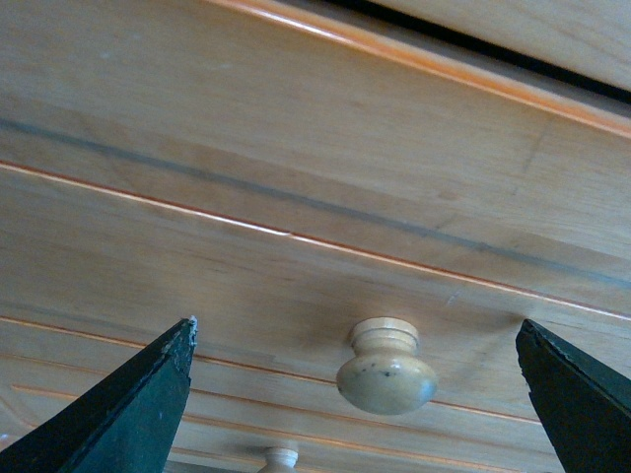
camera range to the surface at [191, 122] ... 65 mm
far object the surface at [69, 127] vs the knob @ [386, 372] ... the knob @ [386, 372]
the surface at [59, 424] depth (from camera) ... 66 mm
